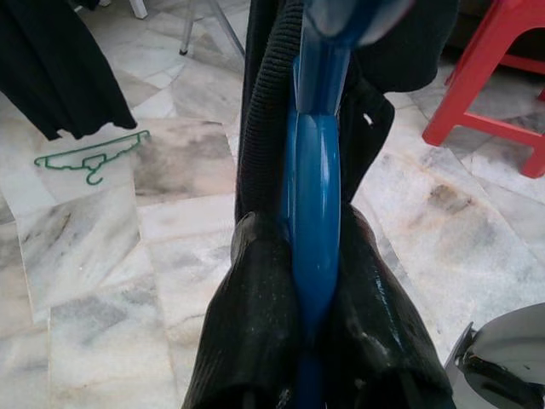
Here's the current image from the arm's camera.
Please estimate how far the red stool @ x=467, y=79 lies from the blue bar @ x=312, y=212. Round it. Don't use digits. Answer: One hundred five centimetres.
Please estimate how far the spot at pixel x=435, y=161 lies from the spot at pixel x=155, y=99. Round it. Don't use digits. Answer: Ninety-seven centimetres.
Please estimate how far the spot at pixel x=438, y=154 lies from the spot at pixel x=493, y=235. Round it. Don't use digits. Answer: Twenty-nine centimetres.
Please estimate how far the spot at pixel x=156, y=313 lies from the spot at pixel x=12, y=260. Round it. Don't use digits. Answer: Forty-four centimetres.
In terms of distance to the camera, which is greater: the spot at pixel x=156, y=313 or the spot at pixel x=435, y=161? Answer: The spot at pixel x=435, y=161.
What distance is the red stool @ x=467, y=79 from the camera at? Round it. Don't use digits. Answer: Ninety-two centimetres.
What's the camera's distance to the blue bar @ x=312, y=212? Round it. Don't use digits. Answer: Six centimetres.
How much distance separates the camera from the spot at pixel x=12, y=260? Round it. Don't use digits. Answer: Ninety-one centimetres.
